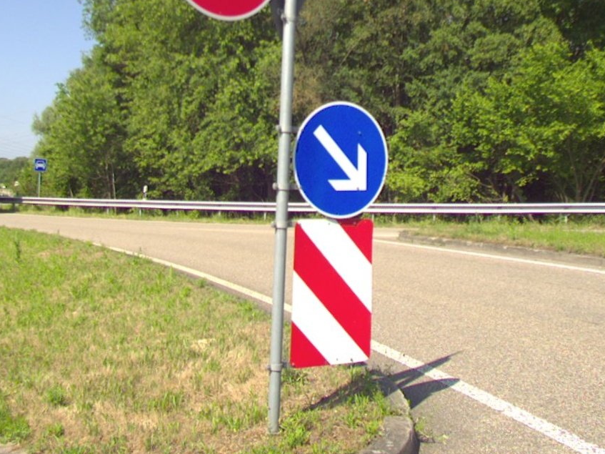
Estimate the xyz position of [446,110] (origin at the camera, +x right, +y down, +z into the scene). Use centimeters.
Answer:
(658, -520, 3287)

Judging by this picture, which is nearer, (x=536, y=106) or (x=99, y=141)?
(x=536, y=106)

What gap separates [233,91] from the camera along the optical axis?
30419 millimetres

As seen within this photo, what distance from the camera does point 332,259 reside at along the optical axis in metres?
12.8

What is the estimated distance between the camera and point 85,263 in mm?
10445

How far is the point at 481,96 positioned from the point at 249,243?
21.0m

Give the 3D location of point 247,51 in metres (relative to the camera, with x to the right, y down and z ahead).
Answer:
(-2.71, -8.33, 34.29)

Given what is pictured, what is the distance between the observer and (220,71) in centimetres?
3124

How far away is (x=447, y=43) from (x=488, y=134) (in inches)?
210

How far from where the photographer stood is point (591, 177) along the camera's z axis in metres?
29.9

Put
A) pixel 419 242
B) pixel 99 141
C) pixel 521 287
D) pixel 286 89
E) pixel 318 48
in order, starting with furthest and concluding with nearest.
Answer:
pixel 99 141
pixel 318 48
pixel 286 89
pixel 419 242
pixel 521 287

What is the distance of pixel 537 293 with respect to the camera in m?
8.85

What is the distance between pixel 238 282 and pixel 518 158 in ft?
75.4

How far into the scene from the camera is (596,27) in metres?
32.7

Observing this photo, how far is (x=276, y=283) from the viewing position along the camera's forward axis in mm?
9697

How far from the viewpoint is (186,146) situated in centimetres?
3174

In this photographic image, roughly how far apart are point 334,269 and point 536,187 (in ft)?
90.3

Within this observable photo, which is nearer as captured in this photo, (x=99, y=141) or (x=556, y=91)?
(x=556, y=91)

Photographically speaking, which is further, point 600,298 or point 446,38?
point 446,38

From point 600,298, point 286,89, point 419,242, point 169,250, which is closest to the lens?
point 600,298

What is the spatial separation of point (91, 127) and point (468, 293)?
33.0 metres

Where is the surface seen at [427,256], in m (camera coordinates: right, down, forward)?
(2.29, 0.51, 13.39)

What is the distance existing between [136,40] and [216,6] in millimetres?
37603
